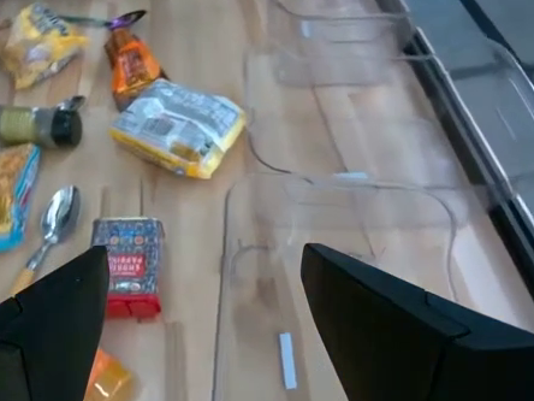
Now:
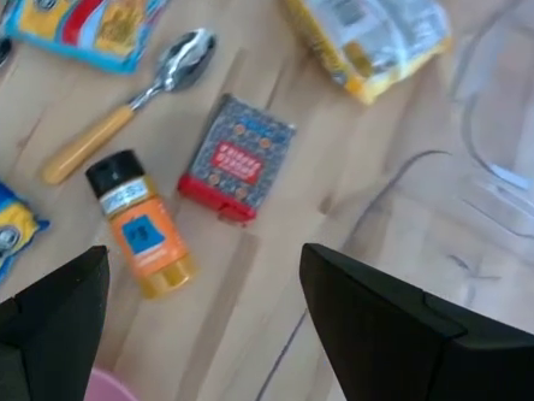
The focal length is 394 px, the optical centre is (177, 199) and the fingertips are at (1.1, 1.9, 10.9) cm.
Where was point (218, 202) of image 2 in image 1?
[122, 305]
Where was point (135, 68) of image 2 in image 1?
[22, 237]
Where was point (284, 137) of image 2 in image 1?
[152, 229]
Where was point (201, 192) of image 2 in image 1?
[109, 306]
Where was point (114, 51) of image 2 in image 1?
[0, 232]
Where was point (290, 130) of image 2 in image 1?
[154, 221]
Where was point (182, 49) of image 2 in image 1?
[52, 207]
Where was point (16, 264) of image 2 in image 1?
out of view
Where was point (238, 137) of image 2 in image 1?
[116, 247]
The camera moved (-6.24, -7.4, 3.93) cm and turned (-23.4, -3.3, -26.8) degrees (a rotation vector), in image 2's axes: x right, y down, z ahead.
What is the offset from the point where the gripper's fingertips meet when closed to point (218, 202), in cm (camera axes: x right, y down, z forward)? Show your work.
Same point in image 1: (122, 305)
Lens distortion: small
Without the rotation = (122, 305) rotated by (23.4, 3.3, 26.8) degrees = (141, 116)
Disparity in y = 116 - 202 = -86 px
Pixels from centre = 116 - 199 = -83 px
Depth = (focal length * move down - pixels from centre * move ahead) / disparity = (394 * (-7.4) - (-83) * 3.93) / (-86) = (-2915.6 - (-326.19)) / (-86) = -2589.41 / (-86) = 30.1 cm
Right of the camera = (x - centre x) * depth / focal length = (218 - 177) * 30.1 / 394 = 3.1 cm
Down from the camera = (y - centre y) * depth / focal length = (202 - 199) * 30.1 / 394 = 0.2 cm
From the fingertips = (right, down, depth) - fingertips = (3.1, 0.2, 30.1) - (1.1, 1.9, 10.9) = (2.0, -1.7, 19.2) cm
Would the fingertips close on that exact spot? no
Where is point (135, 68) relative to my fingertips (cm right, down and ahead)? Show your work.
Same point in image 1: (22, 237)
Lens distortion: small
Without the rotation = (22, 237) rotated by (23.4, 3.3, 26.8) degrees = (74, 3)
Disparity in y = 3 - 68 = -65 px
Pixels from centre = 3 - 199 = -196 px
Depth = (focal length * move down - pixels from centre * move ahead) / disparity = (394 * (-7.4) - (-196) * 3.93) / (-65) = (-2915.6 - (-770.28)) / (-65) = -2145.32 / (-65) = 33.0 cm
Right of the camera = (x - centre x) * depth / focal length = (135 - 177) * 33.0 / 394 = -3.5 cm
Down from the camera = (y - centre y) * depth / focal length = (68 - 199) * 33.0 / 394 = -11.0 cm
From the fingertips = (right, down, depth) - fingertips = (-3.5, -11.0, 33.0) - (1.1, 1.9, 10.9) = (-4.6, -12.9, 22.1) cm
Would the fingertips close on that exact spot? no
